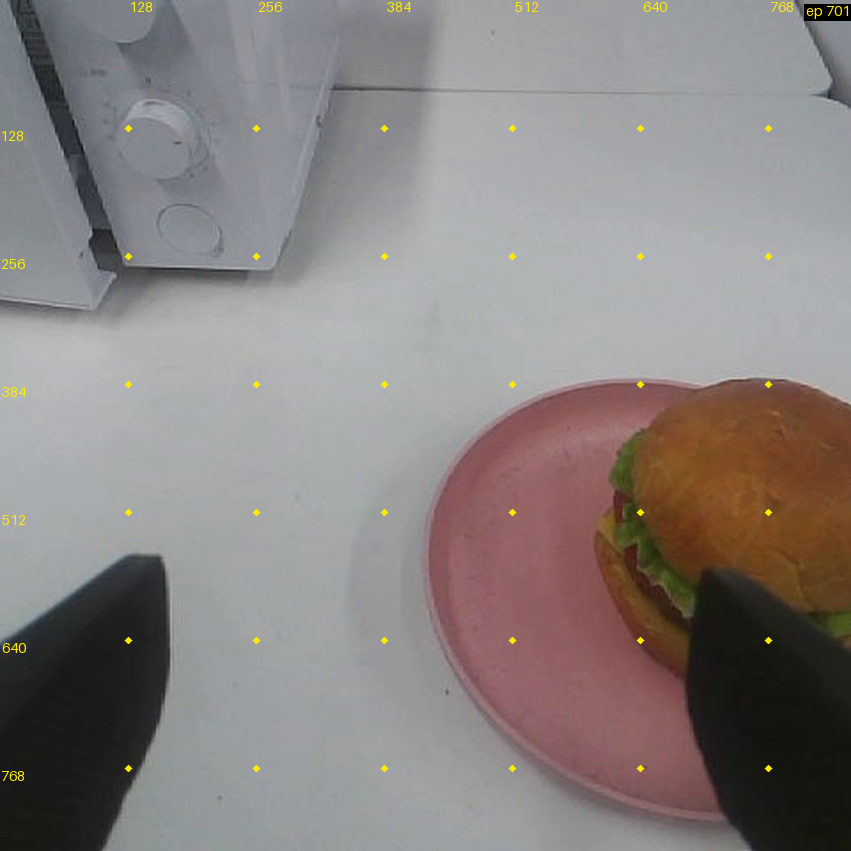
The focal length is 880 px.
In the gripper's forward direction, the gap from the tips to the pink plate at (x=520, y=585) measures 22.6 cm.
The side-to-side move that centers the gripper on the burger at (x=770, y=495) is 10.8 cm right.
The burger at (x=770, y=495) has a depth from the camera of 29.5 cm.
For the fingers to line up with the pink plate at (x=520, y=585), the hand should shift 3.4 cm right.
